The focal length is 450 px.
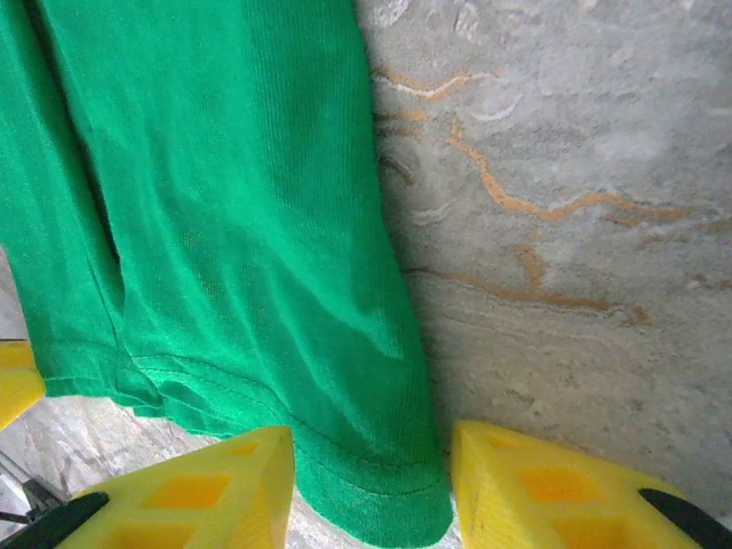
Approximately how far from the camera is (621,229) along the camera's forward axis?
0.065 m

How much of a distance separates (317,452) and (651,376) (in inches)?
2.74

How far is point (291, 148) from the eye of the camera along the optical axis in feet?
0.278

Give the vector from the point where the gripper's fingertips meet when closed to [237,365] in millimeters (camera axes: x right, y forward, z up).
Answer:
(-39, 36, 9)

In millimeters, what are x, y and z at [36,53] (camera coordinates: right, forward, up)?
(-109, 145, 73)

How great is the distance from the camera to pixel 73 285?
7.55 inches

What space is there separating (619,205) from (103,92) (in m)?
0.138

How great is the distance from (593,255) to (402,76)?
4.4 centimetres

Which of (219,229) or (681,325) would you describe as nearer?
(681,325)

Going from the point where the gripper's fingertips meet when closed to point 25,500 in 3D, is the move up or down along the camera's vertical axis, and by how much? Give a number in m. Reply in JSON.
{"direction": "down", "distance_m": 0.230}

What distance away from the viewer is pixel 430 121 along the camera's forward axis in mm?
78

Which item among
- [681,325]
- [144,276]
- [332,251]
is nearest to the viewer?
[681,325]

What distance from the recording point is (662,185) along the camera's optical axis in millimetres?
60

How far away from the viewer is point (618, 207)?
64 mm

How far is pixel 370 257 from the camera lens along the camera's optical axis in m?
0.087

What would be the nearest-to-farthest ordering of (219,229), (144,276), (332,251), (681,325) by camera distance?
(681,325), (332,251), (219,229), (144,276)

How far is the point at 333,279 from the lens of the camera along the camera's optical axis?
90 mm

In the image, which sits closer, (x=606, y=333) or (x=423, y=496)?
(x=606, y=333)

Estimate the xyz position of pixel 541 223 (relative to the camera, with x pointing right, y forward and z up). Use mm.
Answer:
(28, 72, 8)

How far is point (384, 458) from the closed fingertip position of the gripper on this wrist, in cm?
0.4

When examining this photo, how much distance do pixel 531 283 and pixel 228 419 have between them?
0.109m

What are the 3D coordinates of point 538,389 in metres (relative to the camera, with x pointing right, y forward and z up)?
(0.031, 0.081, -0.021)

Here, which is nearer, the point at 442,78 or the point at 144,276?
the point at 442,78

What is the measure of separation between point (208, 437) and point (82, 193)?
0.101 metres

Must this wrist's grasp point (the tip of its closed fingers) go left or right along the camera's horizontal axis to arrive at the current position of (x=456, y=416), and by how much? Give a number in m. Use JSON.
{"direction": "right", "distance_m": 0.018}

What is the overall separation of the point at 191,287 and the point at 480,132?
92 mm

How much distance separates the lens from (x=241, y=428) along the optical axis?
0.145 metres
